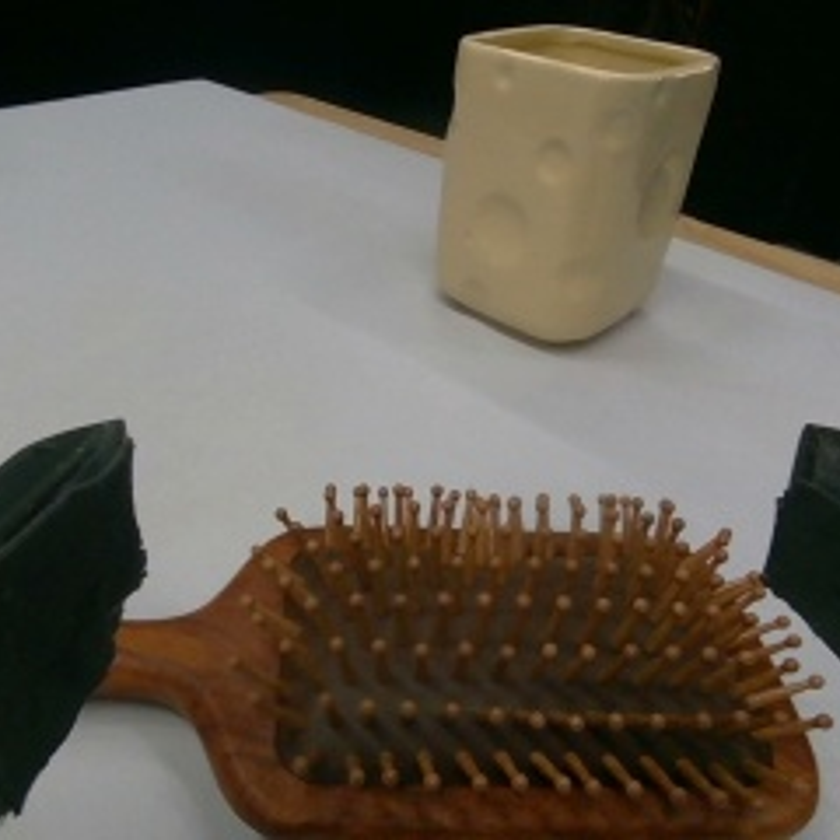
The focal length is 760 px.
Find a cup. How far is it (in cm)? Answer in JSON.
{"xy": [572, 180], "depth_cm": 27.7}
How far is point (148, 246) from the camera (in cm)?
38.0
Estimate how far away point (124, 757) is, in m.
0.17
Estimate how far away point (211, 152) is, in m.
0.51
